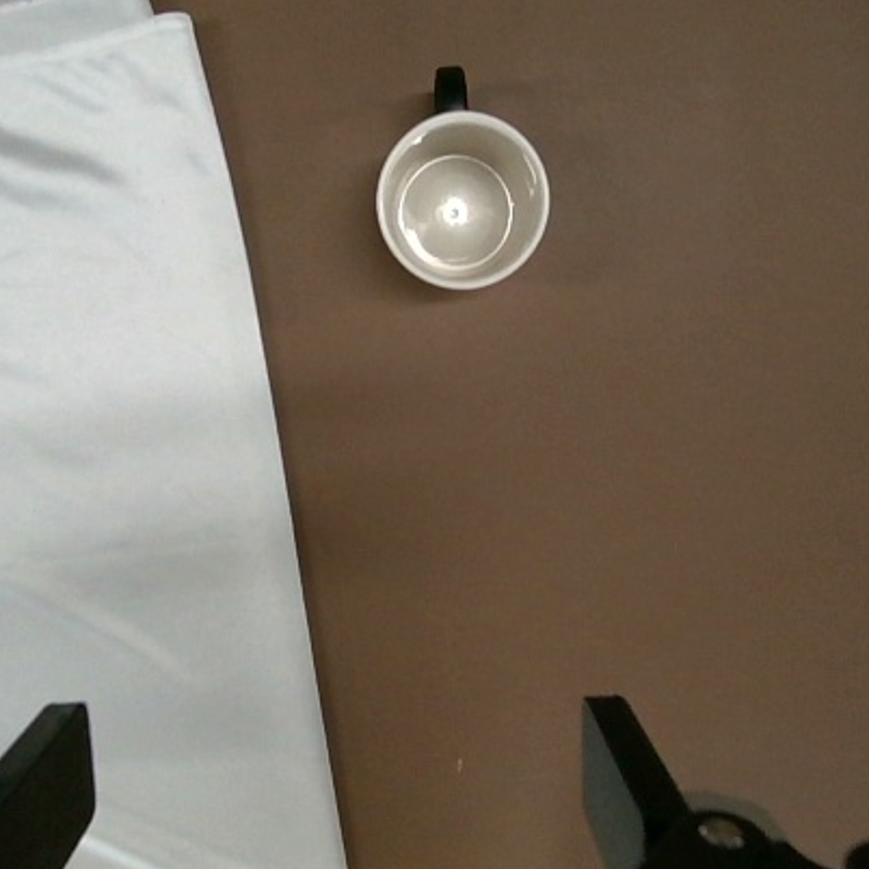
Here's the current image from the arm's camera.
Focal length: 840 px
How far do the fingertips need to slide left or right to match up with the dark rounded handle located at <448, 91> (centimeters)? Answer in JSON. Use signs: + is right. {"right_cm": 4.6}
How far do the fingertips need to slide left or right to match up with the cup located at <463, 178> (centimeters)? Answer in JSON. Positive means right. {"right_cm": 5.8}
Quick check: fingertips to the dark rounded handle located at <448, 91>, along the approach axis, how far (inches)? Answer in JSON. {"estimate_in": 13.7}
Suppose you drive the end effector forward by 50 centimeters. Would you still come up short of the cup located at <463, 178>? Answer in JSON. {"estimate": false}
